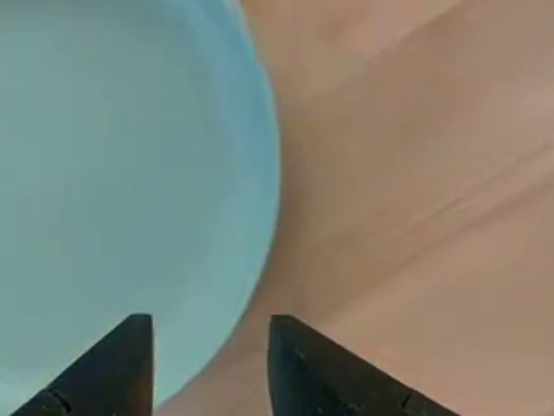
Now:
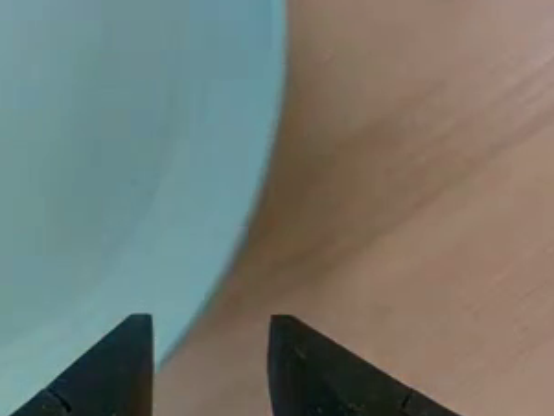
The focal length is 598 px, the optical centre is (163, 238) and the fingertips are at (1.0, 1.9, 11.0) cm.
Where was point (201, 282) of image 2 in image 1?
[225, 320]
